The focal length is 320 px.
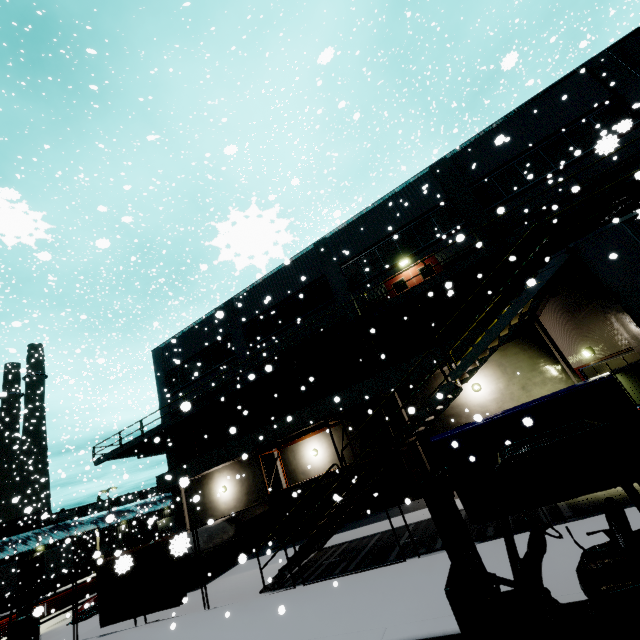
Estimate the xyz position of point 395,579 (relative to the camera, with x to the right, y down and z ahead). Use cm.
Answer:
(152, 523, 645)

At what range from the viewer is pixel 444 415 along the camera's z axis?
15.2 meters

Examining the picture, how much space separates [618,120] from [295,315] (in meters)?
18.5

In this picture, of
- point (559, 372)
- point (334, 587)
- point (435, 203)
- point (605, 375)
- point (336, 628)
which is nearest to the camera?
point (336, 628)

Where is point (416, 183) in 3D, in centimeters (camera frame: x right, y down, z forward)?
(555, -785, 1841)

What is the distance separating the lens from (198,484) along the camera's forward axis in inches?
829

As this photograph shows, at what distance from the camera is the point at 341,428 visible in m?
17.4

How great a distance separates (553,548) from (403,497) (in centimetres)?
1048

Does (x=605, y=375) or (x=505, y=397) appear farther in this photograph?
(x=505, y=397)

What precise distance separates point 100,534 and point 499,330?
75.8 m

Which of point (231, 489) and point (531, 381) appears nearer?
point (531, 381)

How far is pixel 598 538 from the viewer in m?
5.12

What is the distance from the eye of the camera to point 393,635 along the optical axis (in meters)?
4.60

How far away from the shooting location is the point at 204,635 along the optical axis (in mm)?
7352

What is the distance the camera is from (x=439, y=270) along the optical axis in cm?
1667

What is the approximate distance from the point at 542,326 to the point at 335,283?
10.5 metres

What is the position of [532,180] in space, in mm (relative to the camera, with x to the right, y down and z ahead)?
(10423, -6842, 15695)

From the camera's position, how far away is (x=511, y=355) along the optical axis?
1443cm

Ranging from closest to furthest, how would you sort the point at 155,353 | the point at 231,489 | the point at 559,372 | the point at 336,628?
the point at 336,628
the point at 559,372
the point at 231,489
the point at 155,353

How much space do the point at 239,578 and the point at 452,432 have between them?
33.6ft

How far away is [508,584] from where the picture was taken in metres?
3.54

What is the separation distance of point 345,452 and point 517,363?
9.43 m

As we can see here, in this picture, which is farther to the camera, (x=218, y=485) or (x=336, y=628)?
(x=218, y=485)
